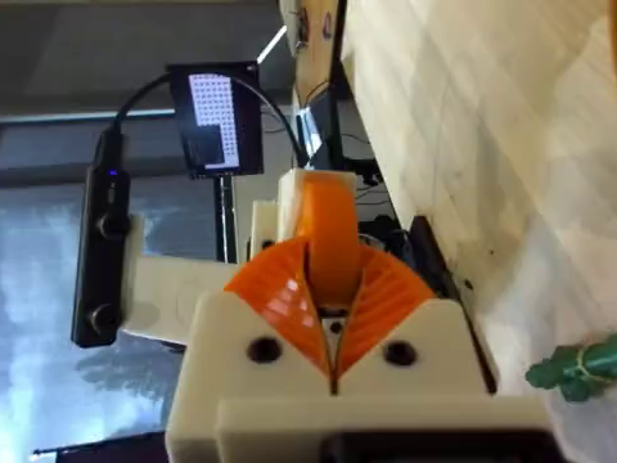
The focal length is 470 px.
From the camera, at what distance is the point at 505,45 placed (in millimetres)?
328

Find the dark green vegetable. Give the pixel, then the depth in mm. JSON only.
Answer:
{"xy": [612, 354], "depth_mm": 225}

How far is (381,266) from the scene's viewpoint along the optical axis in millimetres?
173

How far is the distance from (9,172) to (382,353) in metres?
3.184

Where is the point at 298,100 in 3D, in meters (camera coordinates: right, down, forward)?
(-0.039, -0.542, 1.946)

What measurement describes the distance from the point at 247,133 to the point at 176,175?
981 mm

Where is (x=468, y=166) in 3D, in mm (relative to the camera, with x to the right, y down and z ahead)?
(136, -55, 397)

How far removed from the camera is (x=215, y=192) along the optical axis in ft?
8.978

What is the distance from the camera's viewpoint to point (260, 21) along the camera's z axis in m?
2.753

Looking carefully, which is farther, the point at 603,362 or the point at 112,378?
the point at 112,378

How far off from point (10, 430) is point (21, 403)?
112 mm

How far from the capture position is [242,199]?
2.529m

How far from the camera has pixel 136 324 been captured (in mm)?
323

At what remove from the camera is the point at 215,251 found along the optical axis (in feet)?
8.462

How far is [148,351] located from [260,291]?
237.3cm

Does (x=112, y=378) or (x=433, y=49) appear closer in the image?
(x=433, y=49)

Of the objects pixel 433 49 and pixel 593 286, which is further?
pixel 433 49

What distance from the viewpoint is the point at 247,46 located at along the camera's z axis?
2.853 m
